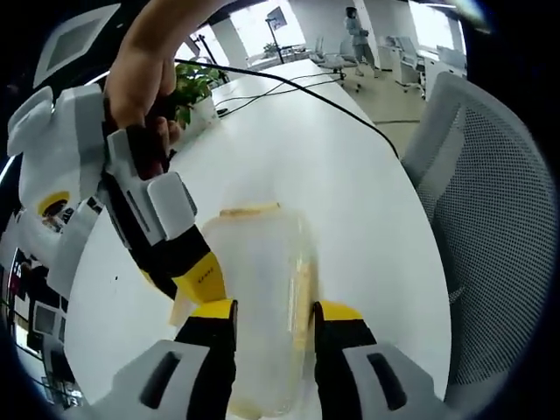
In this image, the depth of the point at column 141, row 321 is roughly 21.0 cm.
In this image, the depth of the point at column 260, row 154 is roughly 35.7 cm.
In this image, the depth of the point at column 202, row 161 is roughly 43.1 cm.
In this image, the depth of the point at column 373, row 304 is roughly 14.8 cm.
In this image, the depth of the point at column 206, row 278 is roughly 9.7 cm.
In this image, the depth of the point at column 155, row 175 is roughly 8.1 cm.
